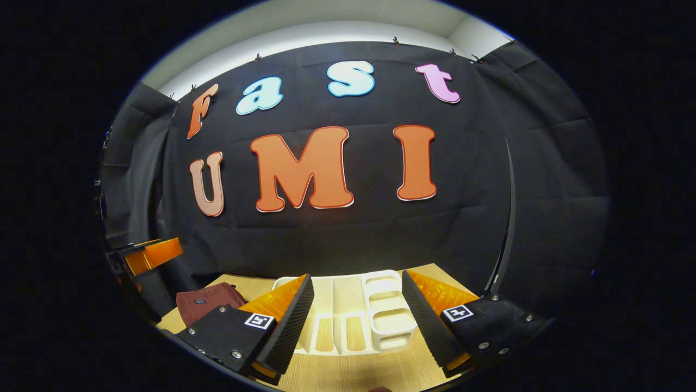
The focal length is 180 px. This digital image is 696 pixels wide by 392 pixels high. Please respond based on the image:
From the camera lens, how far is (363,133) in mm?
547

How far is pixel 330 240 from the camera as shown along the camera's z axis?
0.627 metres

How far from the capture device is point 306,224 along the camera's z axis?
602mm

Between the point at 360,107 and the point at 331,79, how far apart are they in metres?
0.189

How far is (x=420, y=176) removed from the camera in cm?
58.3

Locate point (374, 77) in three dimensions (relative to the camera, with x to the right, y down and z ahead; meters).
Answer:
(0.100, -0.548, 0.512)

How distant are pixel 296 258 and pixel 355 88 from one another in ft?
2.527

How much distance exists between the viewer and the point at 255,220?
1.933 feet

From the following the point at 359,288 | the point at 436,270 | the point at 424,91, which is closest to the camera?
the point at 359,288

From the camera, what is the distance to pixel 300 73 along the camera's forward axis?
0.500 m

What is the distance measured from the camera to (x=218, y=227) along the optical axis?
0.599 m

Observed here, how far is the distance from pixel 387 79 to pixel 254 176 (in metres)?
0.661

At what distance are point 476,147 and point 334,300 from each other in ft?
2.771

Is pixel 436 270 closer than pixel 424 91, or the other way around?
pixel 424 91

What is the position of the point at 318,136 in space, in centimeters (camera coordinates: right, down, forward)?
(-9.9, -24.1, 53.9)

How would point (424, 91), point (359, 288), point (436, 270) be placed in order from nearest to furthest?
point (359, 288)
point (424, 91)
point (436, 270)

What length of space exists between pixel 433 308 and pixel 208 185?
82.3 cm

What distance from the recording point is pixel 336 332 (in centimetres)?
35.7

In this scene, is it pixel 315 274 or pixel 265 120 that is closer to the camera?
pixel 265 120

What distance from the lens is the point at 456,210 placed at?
24.81 inches

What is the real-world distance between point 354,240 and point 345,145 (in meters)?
0.386

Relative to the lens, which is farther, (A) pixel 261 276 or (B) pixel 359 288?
(A) pixel 261 276

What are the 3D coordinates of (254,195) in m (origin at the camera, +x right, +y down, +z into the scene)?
(-0.346, -0.024, 0.573)
